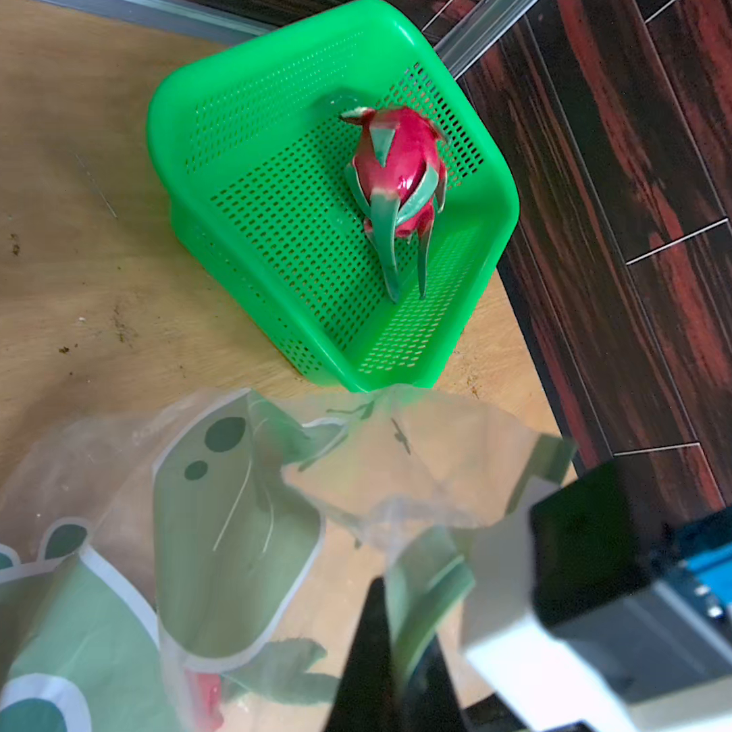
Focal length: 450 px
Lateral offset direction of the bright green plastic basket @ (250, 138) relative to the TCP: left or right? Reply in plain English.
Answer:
Left for the bright green plastic basket @ (250, 138).
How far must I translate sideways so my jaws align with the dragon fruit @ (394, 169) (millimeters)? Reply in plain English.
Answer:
9 mm right, approximately.
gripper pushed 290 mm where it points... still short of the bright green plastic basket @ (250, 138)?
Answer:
yep
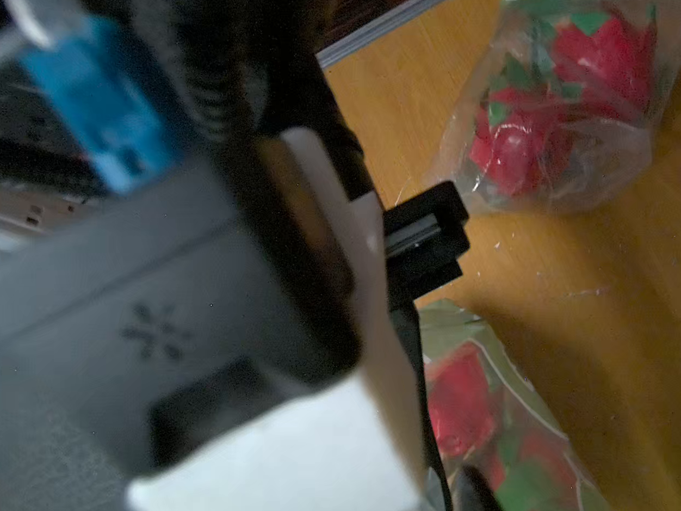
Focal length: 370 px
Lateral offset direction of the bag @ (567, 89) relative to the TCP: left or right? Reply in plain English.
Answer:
Right for the bag @ (567, 89).
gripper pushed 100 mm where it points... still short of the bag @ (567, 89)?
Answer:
yep
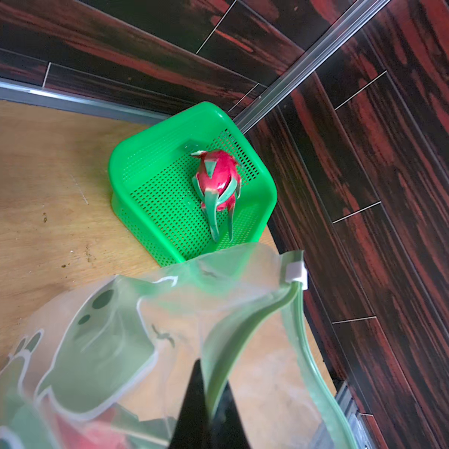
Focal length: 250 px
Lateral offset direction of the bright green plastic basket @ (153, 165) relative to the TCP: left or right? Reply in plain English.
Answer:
Left for the bright green plastic basket @ (153, 165).
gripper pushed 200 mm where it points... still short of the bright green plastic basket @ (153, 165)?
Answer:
yep
